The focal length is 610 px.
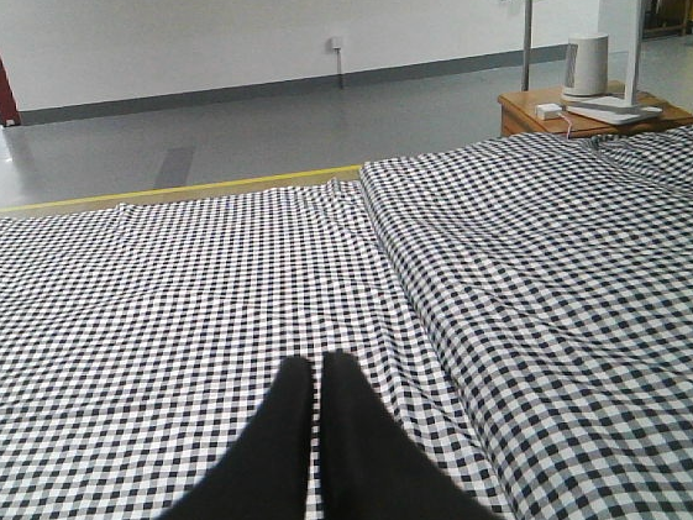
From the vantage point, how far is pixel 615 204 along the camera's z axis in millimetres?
1031

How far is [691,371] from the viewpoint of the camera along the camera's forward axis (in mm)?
658

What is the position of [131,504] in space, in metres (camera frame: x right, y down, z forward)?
(-0.234, 0.266, 0.666)

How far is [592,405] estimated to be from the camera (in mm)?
633

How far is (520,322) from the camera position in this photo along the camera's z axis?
78.1 centimetres

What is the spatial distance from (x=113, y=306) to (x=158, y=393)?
28.9 centimetres

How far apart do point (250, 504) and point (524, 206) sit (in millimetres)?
1072

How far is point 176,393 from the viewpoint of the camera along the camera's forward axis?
826mm

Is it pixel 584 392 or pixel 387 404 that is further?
pixel 387 404

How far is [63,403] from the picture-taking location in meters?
0.83

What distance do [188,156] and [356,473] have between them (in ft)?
11.99

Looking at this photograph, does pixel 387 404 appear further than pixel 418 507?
Yes

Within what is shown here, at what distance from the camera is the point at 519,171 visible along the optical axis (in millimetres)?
1217

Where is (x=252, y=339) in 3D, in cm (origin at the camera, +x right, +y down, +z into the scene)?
(-14.3, 12.1, 93.1)

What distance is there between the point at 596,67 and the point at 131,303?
1530mm

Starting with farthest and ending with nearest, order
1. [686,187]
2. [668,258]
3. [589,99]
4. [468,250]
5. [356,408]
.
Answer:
1. [589,99]
2. [686,187]
3. [468,250]
4. [668,258]
5. [356,408]

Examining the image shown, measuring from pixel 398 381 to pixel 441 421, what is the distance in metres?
0.09

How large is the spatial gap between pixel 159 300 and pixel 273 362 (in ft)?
0.98

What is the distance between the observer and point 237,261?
1.16 m

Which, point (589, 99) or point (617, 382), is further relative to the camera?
point (589, 99)

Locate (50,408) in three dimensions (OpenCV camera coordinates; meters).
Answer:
(-0.405, 0.203, 0.829)

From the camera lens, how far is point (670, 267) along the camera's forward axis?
2.736ft

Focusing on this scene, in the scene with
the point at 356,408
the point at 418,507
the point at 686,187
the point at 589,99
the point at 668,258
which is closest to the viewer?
the point at 418,507
